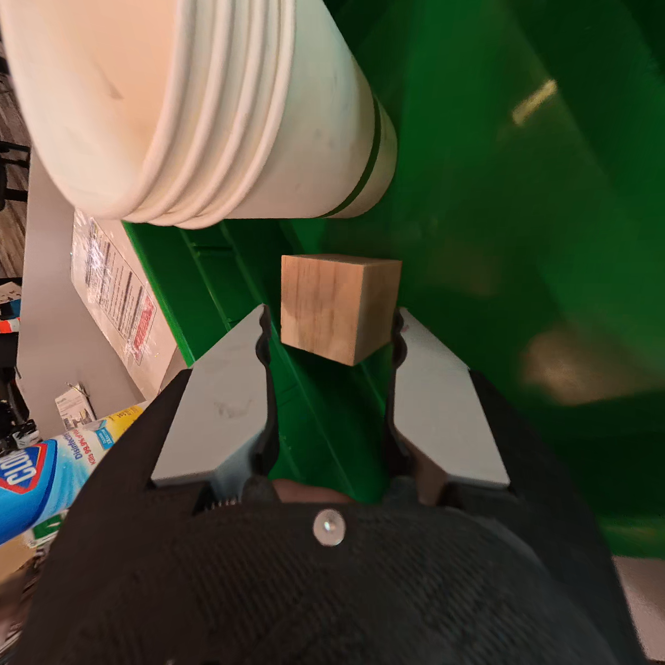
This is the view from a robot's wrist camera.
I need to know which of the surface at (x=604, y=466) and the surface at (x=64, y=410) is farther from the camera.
The surface at (x=64, y=410) is deeper.
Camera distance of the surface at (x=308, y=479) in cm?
It's about 15.0 cm away.
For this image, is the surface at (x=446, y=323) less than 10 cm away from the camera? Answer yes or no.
No
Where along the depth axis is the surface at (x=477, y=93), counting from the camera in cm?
The camera is 13.1 cm from the surface at (x=477, y=93).
